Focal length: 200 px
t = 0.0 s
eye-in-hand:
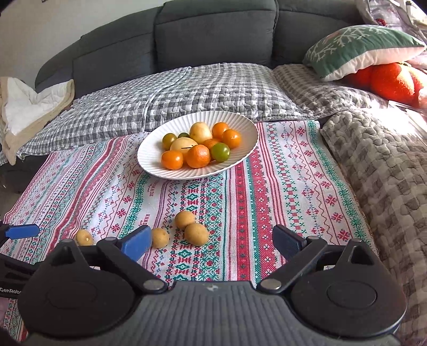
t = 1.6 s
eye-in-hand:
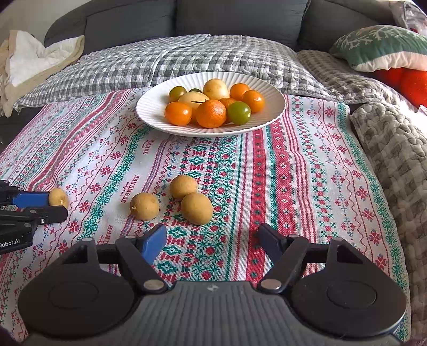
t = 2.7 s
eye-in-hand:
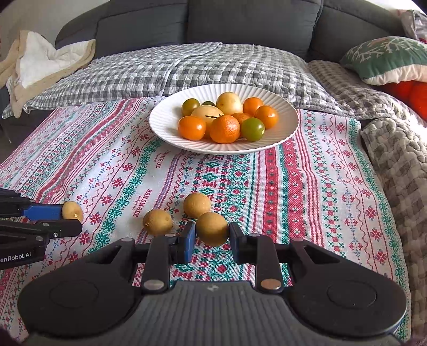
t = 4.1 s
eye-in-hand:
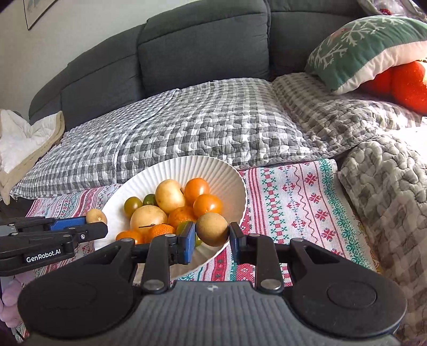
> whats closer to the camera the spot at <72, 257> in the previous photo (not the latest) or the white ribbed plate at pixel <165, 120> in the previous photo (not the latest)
The spot at <72, 257> in the previous photo (not the latest).
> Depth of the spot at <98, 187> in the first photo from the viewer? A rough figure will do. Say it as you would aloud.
Thirty-three centimetres.
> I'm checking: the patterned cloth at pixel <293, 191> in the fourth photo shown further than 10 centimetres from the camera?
Yes.
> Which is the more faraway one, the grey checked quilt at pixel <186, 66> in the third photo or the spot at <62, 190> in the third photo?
The grey checked quilt at pixel <186, 66> in the third photo.
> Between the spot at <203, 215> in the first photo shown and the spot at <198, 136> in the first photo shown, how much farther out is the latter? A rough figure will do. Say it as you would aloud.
Seven centimetres.
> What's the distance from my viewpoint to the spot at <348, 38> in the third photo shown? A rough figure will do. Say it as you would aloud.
Forty-nine centimetres.
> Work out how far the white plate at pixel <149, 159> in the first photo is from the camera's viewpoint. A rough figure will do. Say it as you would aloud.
Thirty-two centimetres.
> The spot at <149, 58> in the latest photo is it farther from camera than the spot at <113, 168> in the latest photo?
Yes.
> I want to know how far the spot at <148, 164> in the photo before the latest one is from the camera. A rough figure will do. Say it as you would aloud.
Twenty-four centimetres.
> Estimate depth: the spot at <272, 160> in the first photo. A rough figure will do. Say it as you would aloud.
Thirty-one centimetres.
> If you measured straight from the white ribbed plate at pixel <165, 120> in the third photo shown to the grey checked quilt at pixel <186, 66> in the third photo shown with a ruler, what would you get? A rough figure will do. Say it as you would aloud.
Twenty-one centimetres.
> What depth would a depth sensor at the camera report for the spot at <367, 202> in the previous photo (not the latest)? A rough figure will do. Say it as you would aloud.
Eighteen centimetres.
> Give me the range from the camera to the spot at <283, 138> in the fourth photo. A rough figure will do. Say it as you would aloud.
Twenty-nine centimetres.
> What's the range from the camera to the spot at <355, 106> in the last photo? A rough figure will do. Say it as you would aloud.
Twenty-five centimetres.
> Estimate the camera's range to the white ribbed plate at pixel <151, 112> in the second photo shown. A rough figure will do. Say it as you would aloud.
Twenty-five centimetres.
